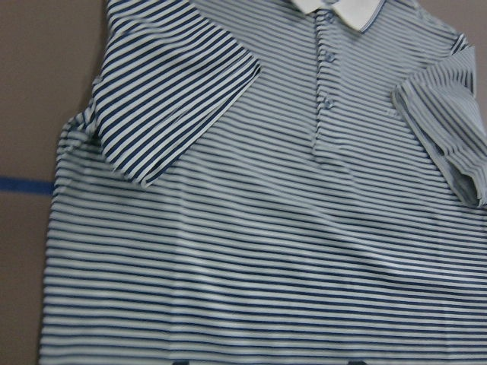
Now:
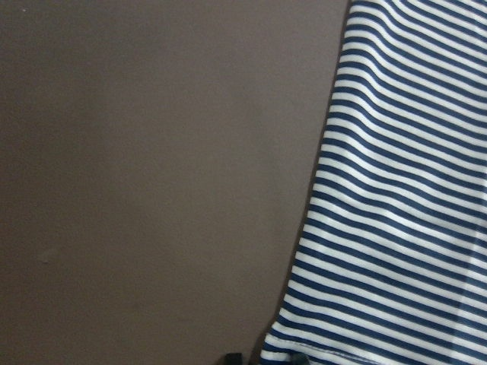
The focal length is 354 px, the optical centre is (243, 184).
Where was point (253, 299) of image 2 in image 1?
out of view
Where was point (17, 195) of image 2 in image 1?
out of view
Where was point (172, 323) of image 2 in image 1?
out of view
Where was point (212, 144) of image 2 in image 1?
out of view
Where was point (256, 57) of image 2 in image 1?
out of view
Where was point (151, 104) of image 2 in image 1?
out of view
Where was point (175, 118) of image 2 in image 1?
out of view
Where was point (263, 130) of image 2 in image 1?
out of view
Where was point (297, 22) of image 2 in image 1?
out of view
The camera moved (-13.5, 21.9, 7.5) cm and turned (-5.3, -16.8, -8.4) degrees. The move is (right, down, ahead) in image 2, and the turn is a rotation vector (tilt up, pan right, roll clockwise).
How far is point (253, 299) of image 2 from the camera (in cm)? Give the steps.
Match in image 1: out of view, so can't triangulate
Depth by eye ≈ 16.1 cm
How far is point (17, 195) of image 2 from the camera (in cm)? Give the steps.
Match in image 1: out of view, so can't triangulate
Depth by eye ≈ 15.5 cm
